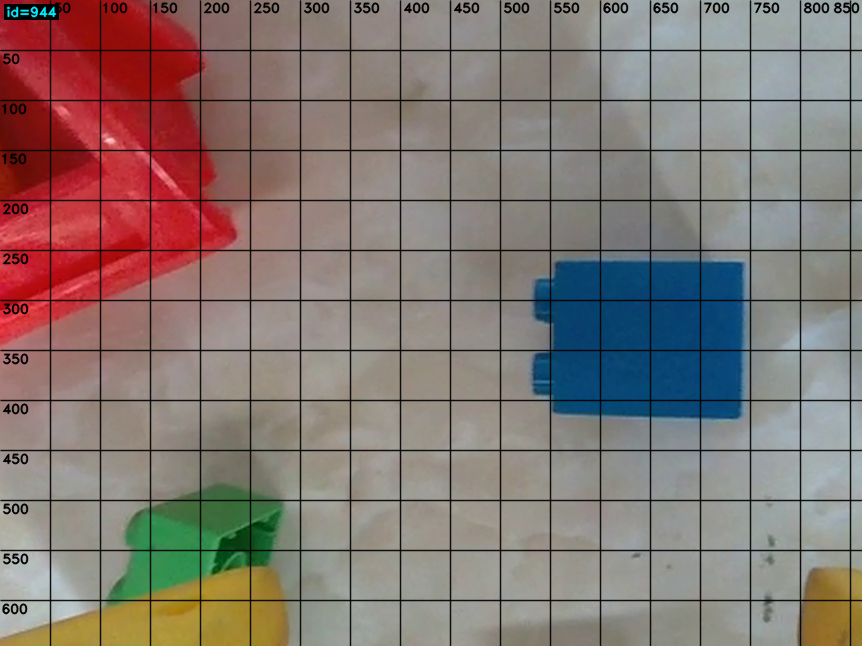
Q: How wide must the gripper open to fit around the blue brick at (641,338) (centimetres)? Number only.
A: 3.9
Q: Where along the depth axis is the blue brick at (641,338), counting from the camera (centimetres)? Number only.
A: 14.7
